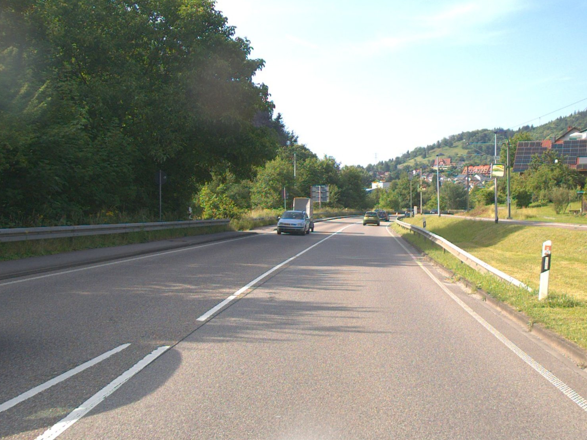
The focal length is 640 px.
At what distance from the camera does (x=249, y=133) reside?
3278cm

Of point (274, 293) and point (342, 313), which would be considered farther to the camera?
point (274, 293)

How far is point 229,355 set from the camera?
22.7 ft

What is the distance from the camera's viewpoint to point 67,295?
11267mm

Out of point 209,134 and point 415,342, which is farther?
point 209,134

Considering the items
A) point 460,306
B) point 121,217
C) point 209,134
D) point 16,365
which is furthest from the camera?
point 209,134

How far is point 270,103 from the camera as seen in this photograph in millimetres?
34903

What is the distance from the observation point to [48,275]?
1424cm

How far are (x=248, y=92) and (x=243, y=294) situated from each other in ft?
70.6

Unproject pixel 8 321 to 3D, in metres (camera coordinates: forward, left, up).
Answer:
(7.55, 3.27, -1.10)

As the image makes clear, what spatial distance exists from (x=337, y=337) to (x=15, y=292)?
3796mm

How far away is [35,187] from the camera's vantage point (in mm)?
20014

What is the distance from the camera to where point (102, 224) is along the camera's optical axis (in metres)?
23.8

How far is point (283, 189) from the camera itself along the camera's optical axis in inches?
2514

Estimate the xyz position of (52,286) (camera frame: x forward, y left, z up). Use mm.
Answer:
(12584, 4628, -1204)

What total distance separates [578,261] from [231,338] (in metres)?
14.6

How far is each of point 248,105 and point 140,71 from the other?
5.69 metres

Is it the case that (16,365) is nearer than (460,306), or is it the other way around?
(16,365)

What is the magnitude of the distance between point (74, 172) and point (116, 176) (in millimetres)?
3815

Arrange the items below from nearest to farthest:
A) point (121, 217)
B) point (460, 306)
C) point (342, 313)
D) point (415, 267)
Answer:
point (342, 313) → point (460, 306) → point (415, 267) → point (121, 217)

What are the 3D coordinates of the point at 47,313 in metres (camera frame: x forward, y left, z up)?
(9.39, 3.52, -1.27)

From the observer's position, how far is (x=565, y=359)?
22.7 feet

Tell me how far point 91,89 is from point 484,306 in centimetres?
2436
